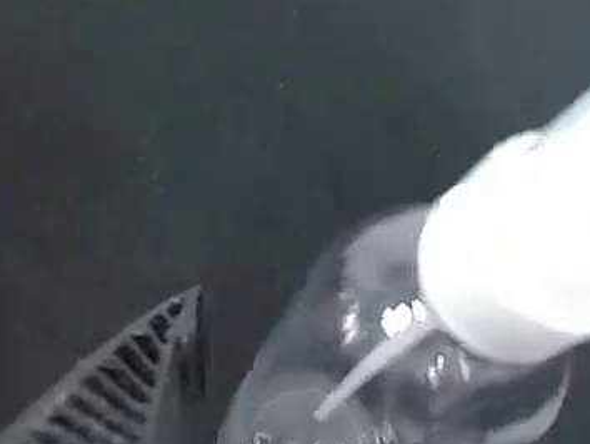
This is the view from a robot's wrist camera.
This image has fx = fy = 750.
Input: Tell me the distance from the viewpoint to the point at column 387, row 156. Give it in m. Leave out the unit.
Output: 0.225
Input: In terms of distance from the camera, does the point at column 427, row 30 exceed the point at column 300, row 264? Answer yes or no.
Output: Yes.
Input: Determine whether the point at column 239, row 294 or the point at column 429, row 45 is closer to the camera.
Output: point at column 239, row 294
